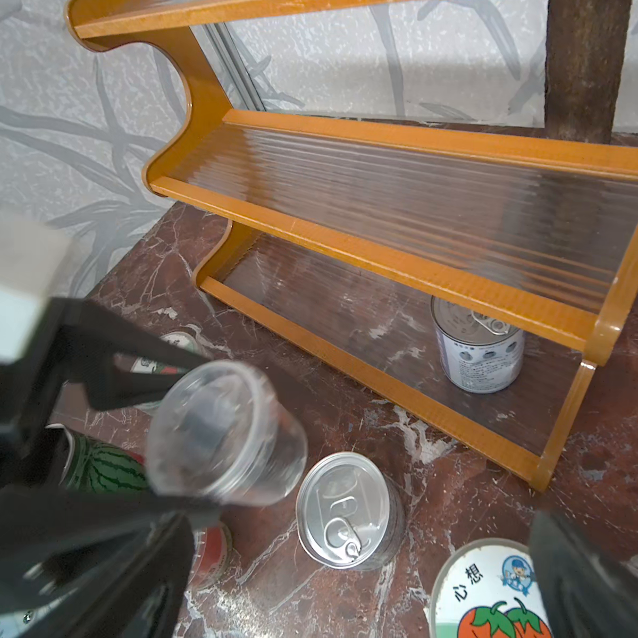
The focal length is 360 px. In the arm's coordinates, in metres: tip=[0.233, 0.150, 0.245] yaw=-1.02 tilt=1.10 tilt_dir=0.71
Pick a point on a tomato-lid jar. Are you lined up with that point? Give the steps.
Tomato-lid jar: at (485, 597)
Spot straight below the gripper: (438, 565)
Offset right in the image ~ 0.025 m
Offset up in the image ~ -0.014 m
Image right, in the arm's axes = (cos(yaw), sin(yaw)) = (cos(-1.02), sin(-1.02)) = (0.523, -0.852)
Image up, in the arm's axes = (-sin(yaw), cos(yaw)) = (0.852, 0.523)
Move = offset right * image right + offset up * image up = 0.025 * (0.523, -0.852) + (-0.014) * (0.852, 0.523) = (0.001, -0.029) m
New position = tip + move = (0.233, 0.150) + (0.001, -0.029) = (0.234, 0.121) m
Length of the move = sqrt(0.001**2 + (-0.029)**2) = 0.029 m
Lined up (within 0.02 m)? 0.029 >= 0.02, so no
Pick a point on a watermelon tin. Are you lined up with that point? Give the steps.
Watermelon tin: at (105, 469)
Spot straight below the gripper: (438, 565)
Offset right in the image ~ -0.293 m
Offset up in the image ~ 0.071 m
Image right, in the arm's axes = (cos(yaw), sin(yaw)) = (cos(-1.02), sin(-1.02)) = (0.523, -0.852)
Image up, in the arm's axes = (-sin(yaw), cos(yaw)) = (0.852, 0.523)
Move = offset right * image right + offset up * image up = -0.293 * (0.523, -0.852) + 0.071 * (0.852, 0.523) = (-0.093, 0.287) m
New position = tip + move = (0.233, 0.150) + (-0.093, 0.287) = (0.140, 0.437) m
Length of the move = sqrt((-0.093)**2 + 0.287**2) = 0.302 m
Lined up (within 0.02 m)? 0.302 >= 0.02, so no
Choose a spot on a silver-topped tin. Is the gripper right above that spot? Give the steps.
Silver-topped tin: at (347, 511)
Spot straight below the gripper: (438, 565)
Offset right in the image ~ -0.067 m
Offset up in the image ~ 0.034 m
Image right, in the arm's axes = (cos(yaw), sin(yaw)) = (cos(-1.02), sin(-1.02)) = (0.523, -0.852)
Image up, in the arm's axes = (-sin(yaw), cos(yaw)) = (0.852, 0.523)
Move = offset right * image right + offset up * image up = -0.067 * (0.523, -0.852) + 0.034 * (0.852, 0.523) = (-0.006, 0.075) m
New position = tip + move = (0.233, 0.150) + (-0.006, 0.075) = (0.227, 0.225) m
Length of the move = sqrt((-0.006)**2 + 0.075**2) = 0.075 m
Lined up (within 0.02 m)? 0.075 >= 0.02, so no
